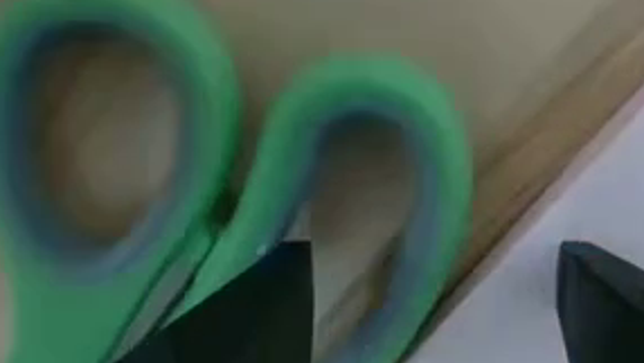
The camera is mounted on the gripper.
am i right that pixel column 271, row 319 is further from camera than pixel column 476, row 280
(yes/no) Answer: No.
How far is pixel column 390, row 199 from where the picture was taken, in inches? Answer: 5.2 in, roughly.
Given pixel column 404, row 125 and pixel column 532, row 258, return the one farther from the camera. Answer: Pixel column 532, row 258, I'd say.
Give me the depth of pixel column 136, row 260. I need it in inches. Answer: 5.3 in from the camera.
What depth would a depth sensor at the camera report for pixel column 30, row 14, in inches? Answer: It's roughly 4.9 in from the lens.
